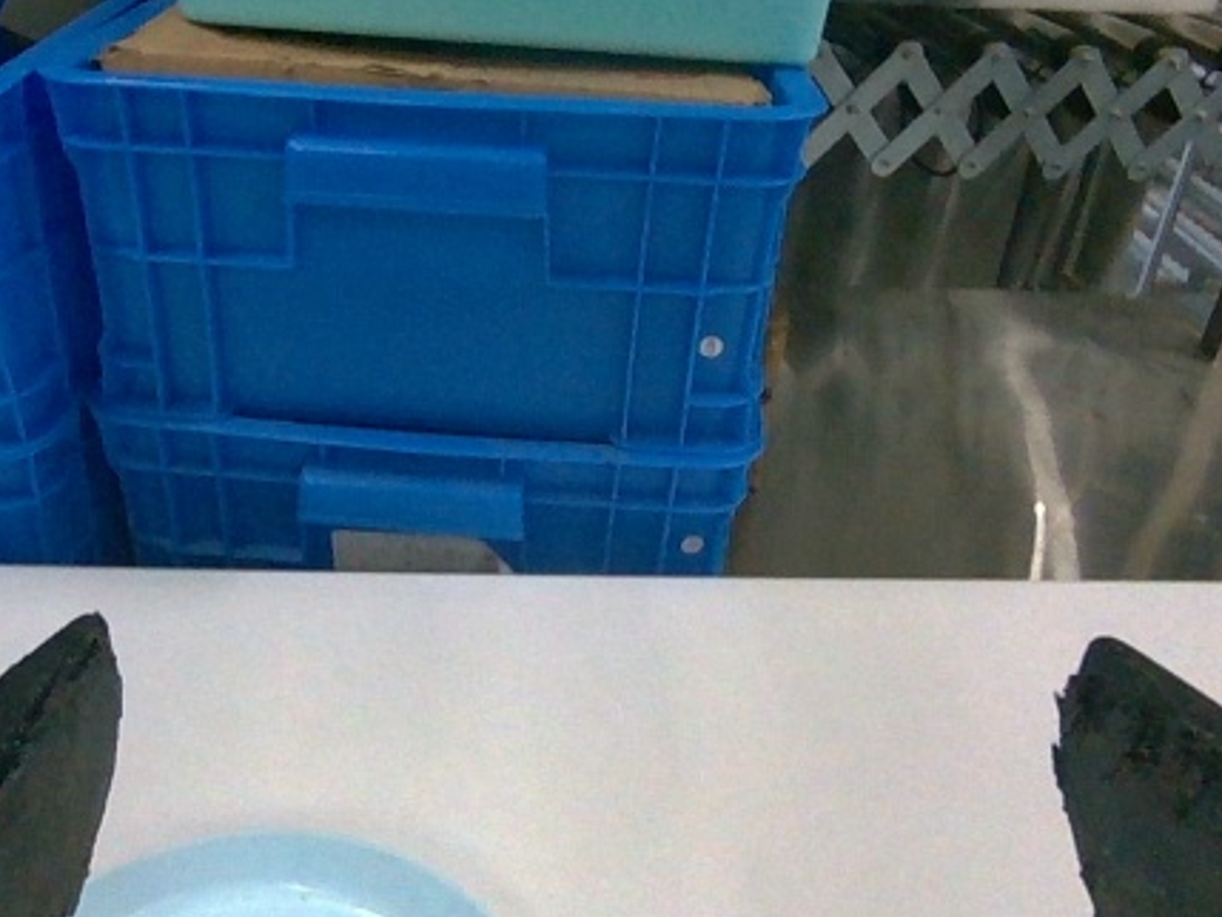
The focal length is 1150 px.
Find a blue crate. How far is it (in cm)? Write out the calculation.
Pixel: (343, 257)
Endpoints: (94, 255), (775, 257)
Size in pixels = √((775 - 94)² + (257 - 255)²) = 681 px
True size ≈ 28.9 cm
Distance = focal length · true size / size in pixels = 1150 · 28.9 / 681 = 48.8 cm
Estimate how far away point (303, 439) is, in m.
0.520
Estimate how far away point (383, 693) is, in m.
0.451
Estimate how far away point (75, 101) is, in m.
0.453
